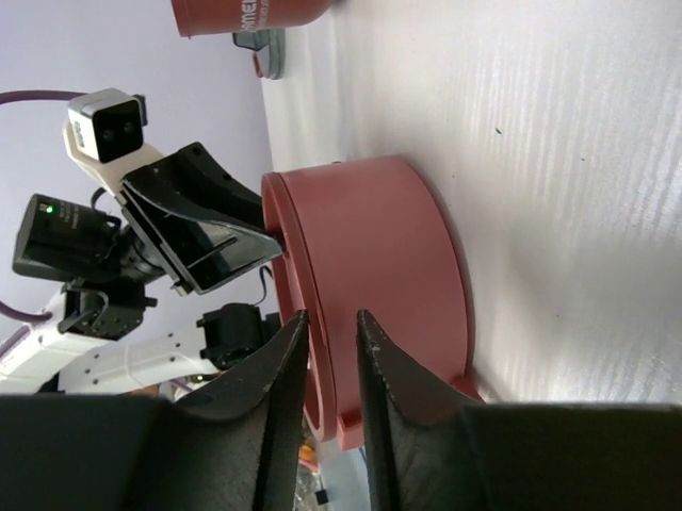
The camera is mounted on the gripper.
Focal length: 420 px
Quick check: how far is the spot at pixel 31,80 from the spot at pixel 78,391 in cm? Digits only.
47.9

I'd like the distance from the camera to the spot at pixel 31,80. Measure in cm. Digits only.
63.6

How far off is the spot at pixel 78,391 from whoever took this picture in cm? Digits only.
53.3

Okay, the spot at pixel 512,193 versus the spot at pixel 21,70: which one's closer to the camera?
spot at pixel 512,193

From the spot at pixel 21,70, how far is the spot at pixel 393,286 in cm? Digits only.
74.5

Can you estimate how far the spot at pixel 512,193 is from the spot at pixel 175,170 in cm? Digits only.
26.1

